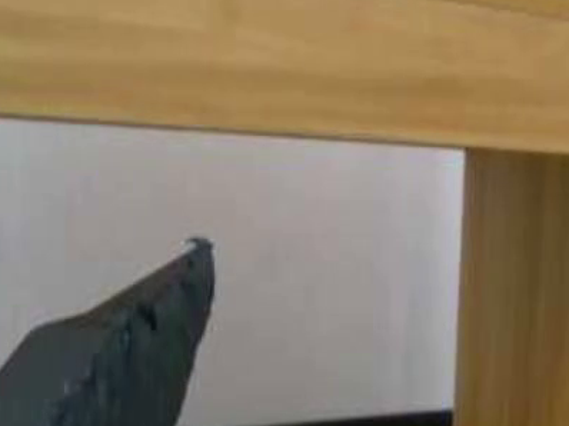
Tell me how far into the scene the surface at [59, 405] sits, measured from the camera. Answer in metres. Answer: ~0.090 m
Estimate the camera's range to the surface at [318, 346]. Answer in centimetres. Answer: ~110.1 cm
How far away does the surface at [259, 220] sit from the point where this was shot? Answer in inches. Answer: ~42.2 in
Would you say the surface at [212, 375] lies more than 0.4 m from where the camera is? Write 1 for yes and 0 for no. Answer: 1
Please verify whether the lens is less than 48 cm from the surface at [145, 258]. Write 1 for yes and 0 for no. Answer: 0
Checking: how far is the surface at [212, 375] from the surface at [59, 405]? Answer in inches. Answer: ~39.7 in
